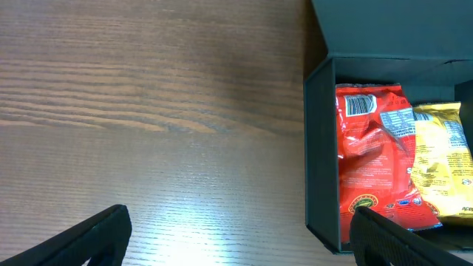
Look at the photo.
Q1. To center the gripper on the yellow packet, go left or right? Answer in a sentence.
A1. From the hand's current position, the yellow packet is to the right.

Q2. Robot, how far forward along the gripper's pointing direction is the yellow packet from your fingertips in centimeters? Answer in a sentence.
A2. The gripper's remaining advance to be level with the yellow packet is 14 centimeters.

